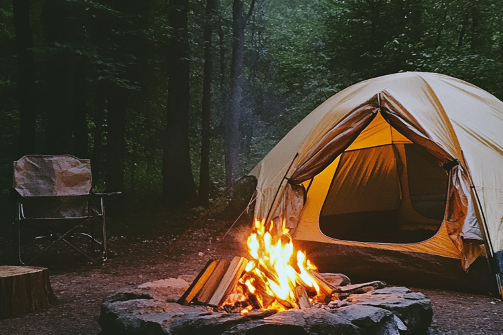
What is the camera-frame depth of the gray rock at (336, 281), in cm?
430.5
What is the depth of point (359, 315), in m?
3.182
